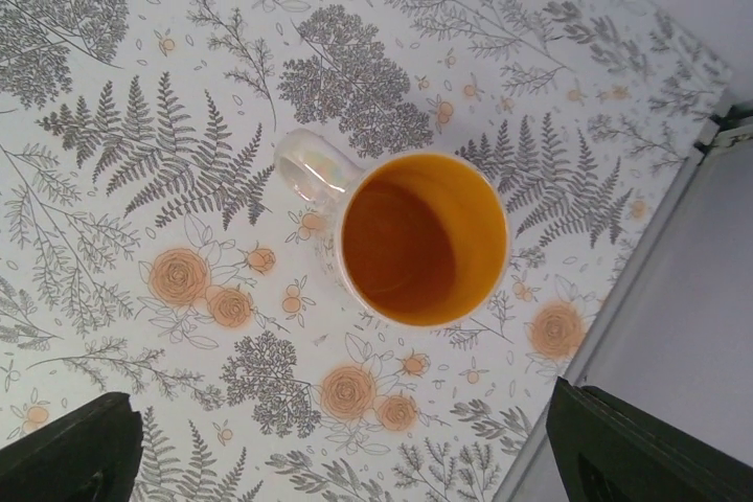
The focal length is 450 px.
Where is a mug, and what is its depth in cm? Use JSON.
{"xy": [412, 248], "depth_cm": 32.3}
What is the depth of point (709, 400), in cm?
31.3
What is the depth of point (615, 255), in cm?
36.4
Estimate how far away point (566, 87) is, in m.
0.355
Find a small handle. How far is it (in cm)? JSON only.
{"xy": [319, 173], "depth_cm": 31.8}
